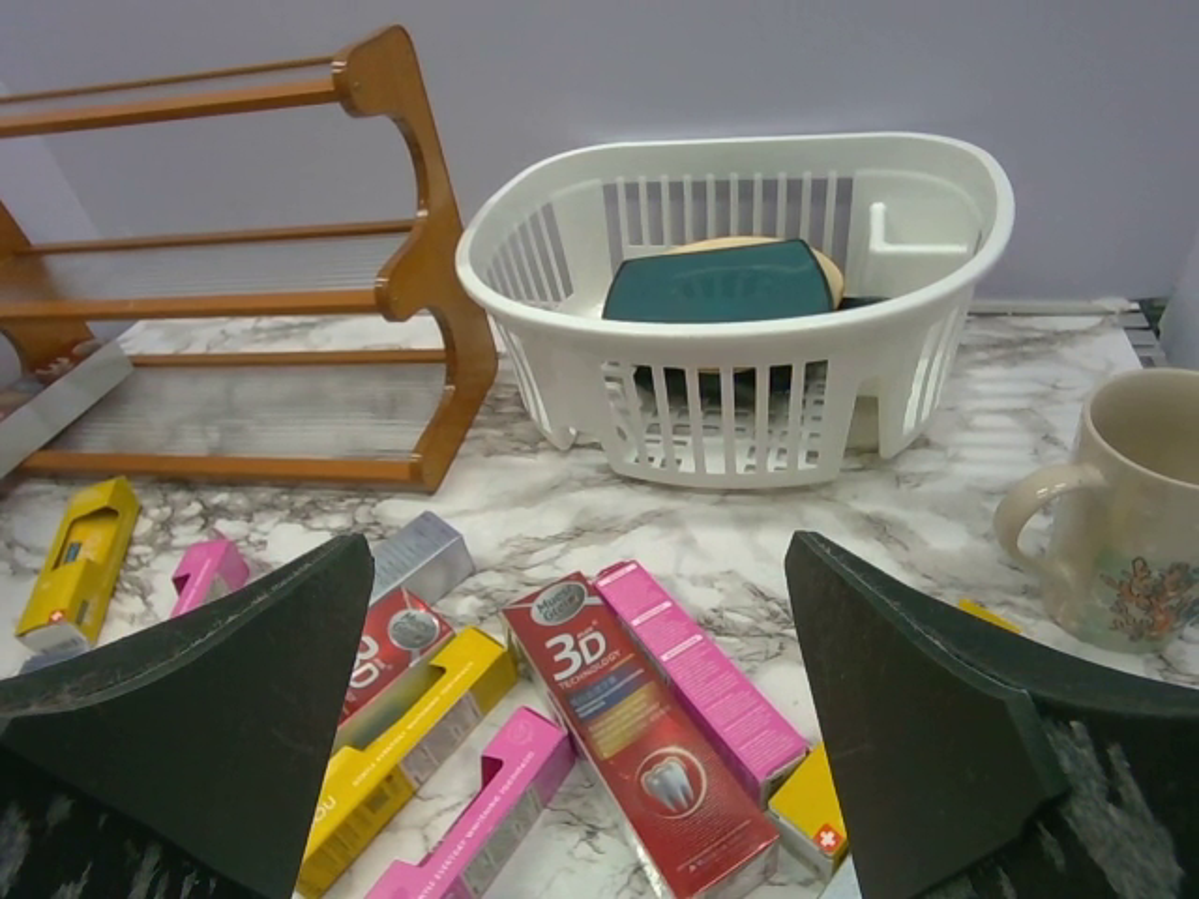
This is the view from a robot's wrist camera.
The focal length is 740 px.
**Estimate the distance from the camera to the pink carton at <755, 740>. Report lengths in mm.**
368

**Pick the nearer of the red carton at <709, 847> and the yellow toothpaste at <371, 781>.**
red carton

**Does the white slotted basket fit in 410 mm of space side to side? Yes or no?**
Yes

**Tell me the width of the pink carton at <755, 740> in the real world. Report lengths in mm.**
35

